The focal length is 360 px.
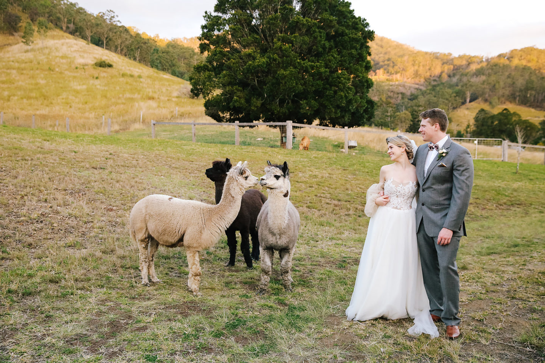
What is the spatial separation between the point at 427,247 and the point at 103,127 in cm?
2805

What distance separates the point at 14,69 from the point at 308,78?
49.2 metres

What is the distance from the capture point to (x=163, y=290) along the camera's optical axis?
507 centimetres

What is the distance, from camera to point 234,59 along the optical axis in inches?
763

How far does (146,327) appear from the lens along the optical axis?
12.8ft

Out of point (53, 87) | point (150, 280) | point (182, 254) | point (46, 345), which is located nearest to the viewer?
point (46, 345)

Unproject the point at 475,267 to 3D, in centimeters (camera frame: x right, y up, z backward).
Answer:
(378, -161, -671)

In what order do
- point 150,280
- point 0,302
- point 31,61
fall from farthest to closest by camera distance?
point 31,61
point 150,280
point 0,302

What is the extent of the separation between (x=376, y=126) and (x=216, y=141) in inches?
1619

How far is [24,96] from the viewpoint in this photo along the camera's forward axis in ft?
128

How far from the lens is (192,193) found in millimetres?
10344

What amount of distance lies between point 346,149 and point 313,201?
8.66 m

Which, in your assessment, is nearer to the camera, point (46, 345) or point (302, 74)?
point (46, 345)

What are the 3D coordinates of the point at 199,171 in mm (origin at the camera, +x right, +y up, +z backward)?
(-2569, 339, -12664)

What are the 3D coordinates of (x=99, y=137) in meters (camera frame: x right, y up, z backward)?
(-8.29, 2.12, -17.33)

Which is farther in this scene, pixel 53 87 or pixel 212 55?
pixel 53 87

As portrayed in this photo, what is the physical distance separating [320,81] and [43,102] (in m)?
32.8

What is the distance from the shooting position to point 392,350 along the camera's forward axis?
3.55 meters

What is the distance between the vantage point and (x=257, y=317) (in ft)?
14.1

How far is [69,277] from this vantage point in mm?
5219

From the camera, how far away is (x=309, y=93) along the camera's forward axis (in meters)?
19.8

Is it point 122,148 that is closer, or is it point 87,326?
point 87,326

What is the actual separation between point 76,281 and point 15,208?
3883 mm
